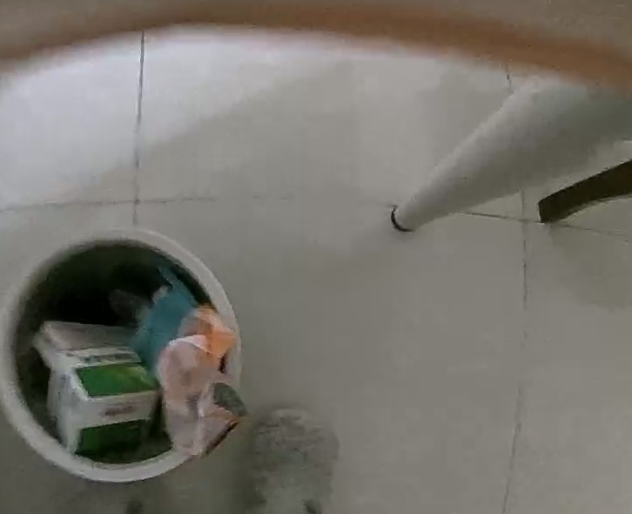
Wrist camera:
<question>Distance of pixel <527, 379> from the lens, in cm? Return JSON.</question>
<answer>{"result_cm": 77.7}</answer>
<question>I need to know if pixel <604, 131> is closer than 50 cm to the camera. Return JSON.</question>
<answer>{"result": true}</answer>
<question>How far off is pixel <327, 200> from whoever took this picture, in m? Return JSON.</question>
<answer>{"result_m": 0.783}</answer>
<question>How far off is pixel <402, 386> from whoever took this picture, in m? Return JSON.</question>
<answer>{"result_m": 0.758}</answer>
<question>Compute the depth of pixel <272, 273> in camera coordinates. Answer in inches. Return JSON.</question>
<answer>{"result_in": 30.0}</answer>
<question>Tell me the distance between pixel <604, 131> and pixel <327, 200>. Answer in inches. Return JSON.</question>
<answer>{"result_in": 20.5}</answer>
